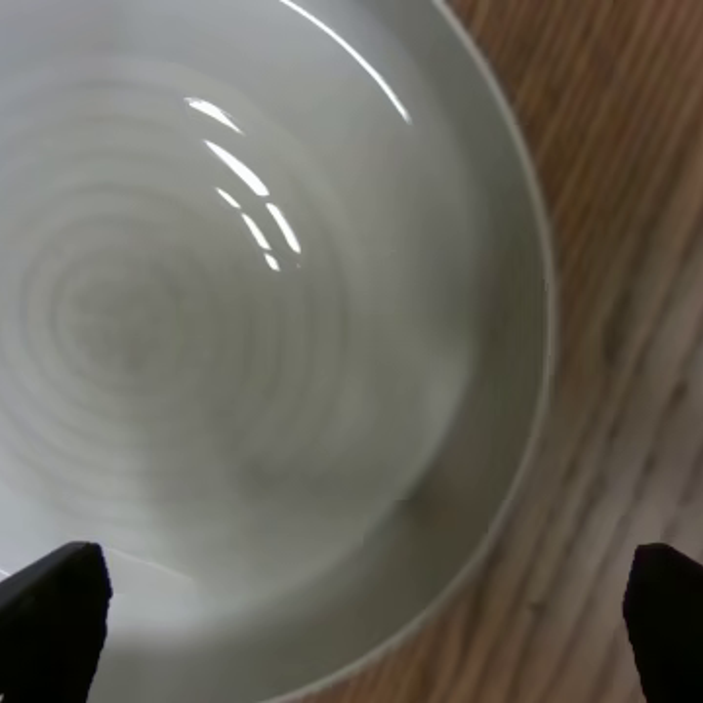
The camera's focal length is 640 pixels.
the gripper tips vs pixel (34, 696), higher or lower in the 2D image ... higher
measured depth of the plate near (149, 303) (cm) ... 14.7
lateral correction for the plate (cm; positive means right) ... -4.9
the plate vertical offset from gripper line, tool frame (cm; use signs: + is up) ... +2.0
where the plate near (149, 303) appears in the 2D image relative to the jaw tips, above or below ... above
